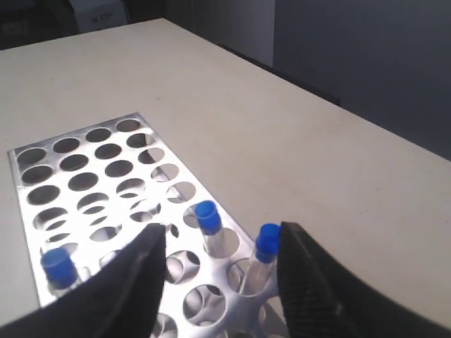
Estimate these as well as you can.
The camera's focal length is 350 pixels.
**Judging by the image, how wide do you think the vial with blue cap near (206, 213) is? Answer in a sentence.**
I'd say 1.1 cm.

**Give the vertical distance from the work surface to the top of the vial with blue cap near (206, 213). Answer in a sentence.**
It reaches 12.1 cm.

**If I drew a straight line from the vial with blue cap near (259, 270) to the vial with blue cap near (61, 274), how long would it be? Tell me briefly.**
About 8.8 cm apart.

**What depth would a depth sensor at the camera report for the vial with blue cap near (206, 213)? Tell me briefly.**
Around 16.7 cm.

